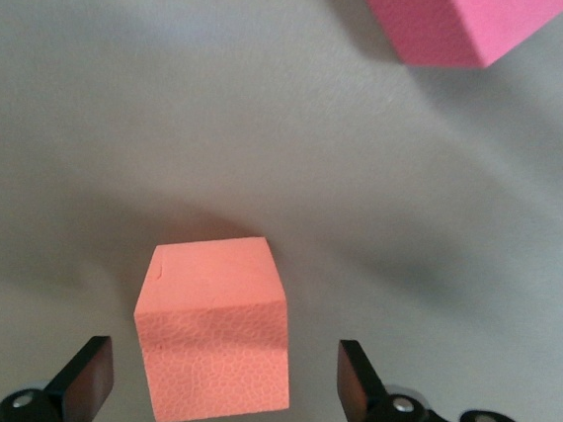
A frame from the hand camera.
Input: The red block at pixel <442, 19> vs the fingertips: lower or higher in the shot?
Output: higher
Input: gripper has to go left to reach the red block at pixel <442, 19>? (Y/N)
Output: N
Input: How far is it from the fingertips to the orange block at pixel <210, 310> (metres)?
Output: 0.035
